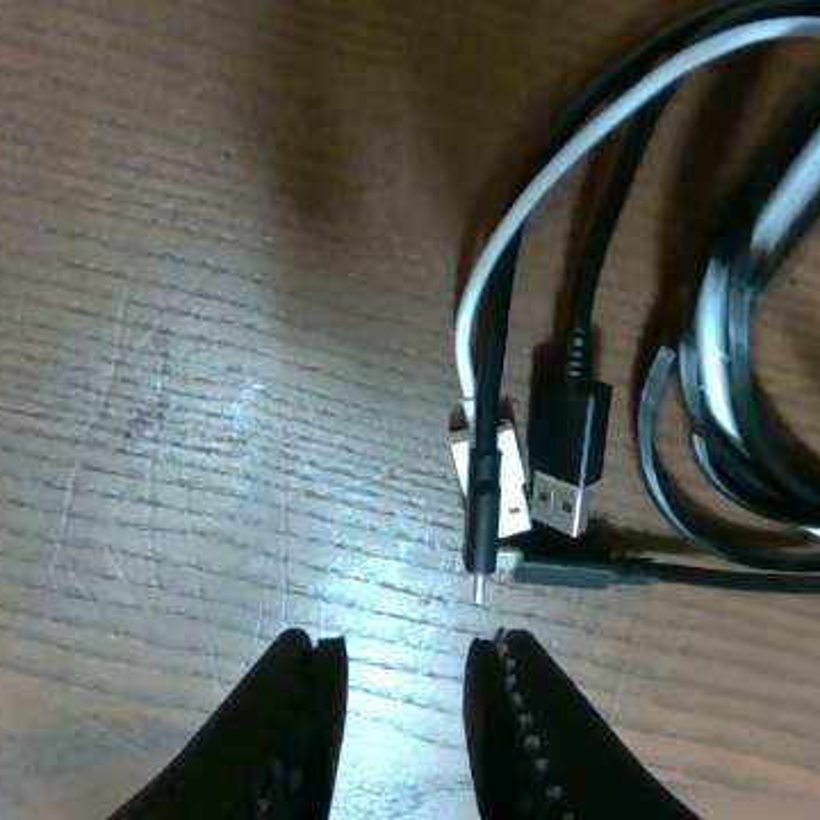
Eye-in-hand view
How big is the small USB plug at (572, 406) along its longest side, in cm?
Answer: 3.1 cm.
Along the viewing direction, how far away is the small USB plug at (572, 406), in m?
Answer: 0.148 m.
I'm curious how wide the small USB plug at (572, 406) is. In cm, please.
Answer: 1.5 cm.
